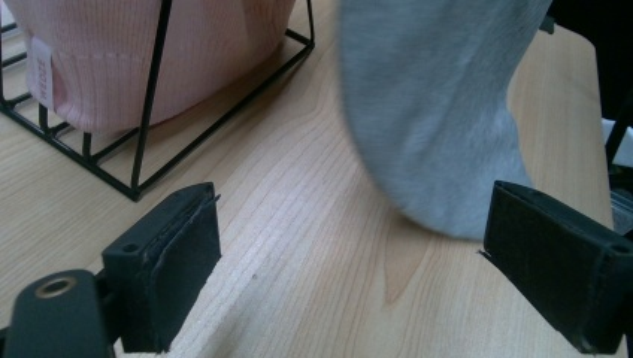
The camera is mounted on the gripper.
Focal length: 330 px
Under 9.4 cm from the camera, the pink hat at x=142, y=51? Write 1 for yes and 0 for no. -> 0
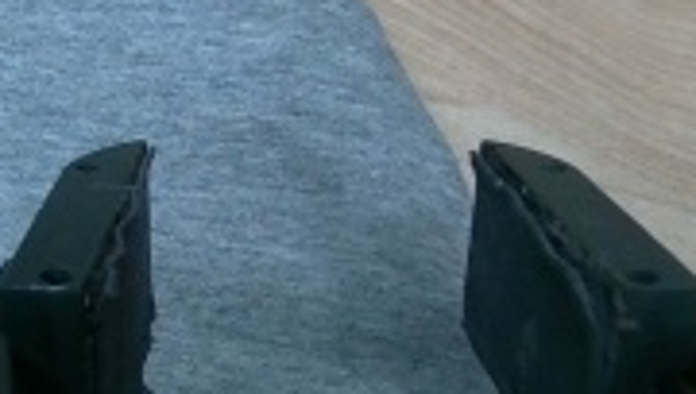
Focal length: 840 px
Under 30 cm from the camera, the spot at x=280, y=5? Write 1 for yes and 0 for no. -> 1
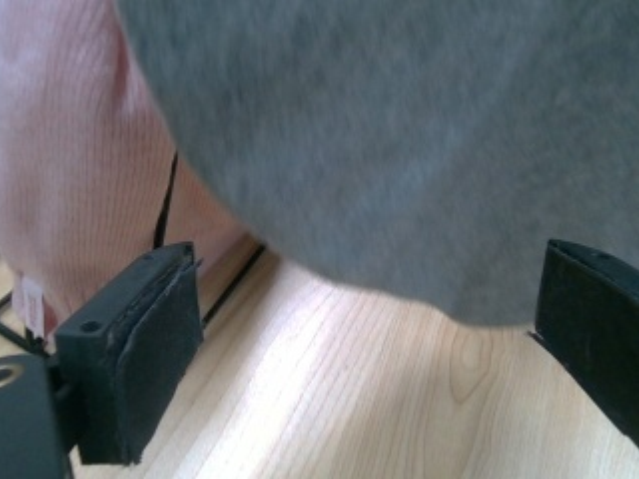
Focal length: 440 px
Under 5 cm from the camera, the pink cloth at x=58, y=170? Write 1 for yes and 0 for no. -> 0
